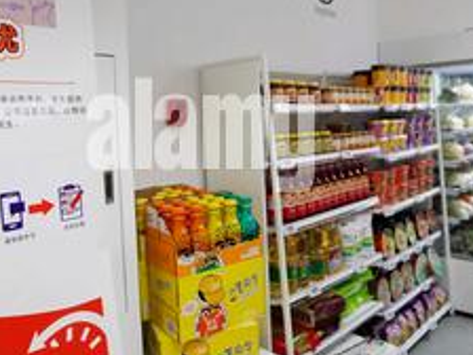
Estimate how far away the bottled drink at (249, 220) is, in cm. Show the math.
Opposite edges: (243, 195), (251, 240)
Actual span ≈ 19.4 cm
Span in the image = sqrt((251 - 243)^2 + (240 - 195)^2) = 46 px
Focal length ≈ 430 px
Distance from the camera = focal length * actual span / span in the image = 430 * 19.4 / 46 = 181.3 cm
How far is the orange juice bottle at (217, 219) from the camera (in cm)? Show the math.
Opposite edges: (213, 197), (217, 245)
Actual span ≈ 19.6 cm
Span in the image = sqrt((217 - 213)^2 + (245 - 197)^2) = 48 px
Distance from the camera = focal length * actual span / span in the image = 430 * 19.6 / 48 = 175.6 cm
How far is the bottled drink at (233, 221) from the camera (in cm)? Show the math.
Opposite edges: (232, 199), (235, 243)
Actual span ≈ 18.6 cm
Span in the image = sqrt((235 - 232)^2 + (243 - 199)^2) = 44 px
Distance from the camera = focal length * actual span / span in the image = 430 * 18.6 / 44 = 181.8 cm
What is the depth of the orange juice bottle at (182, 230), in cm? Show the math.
Opposite edges: (178, 207), (184, 254)
Actual span ≈ 18.4 cm
Span in the image = sqrt((184 - 178)^2 + (254 - 207)^2) = 47 px
Distance from the camera = focal length * actual span / span in the image = 430 * 18.4 / 47 = 168.3 cm
